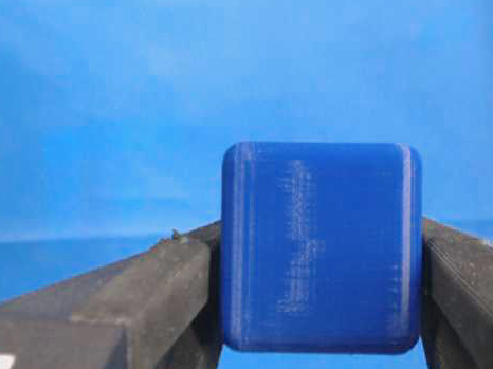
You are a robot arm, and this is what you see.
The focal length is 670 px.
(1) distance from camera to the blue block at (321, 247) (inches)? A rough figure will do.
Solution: ~5 in.
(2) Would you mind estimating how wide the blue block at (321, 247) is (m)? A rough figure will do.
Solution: ~0.04 m.
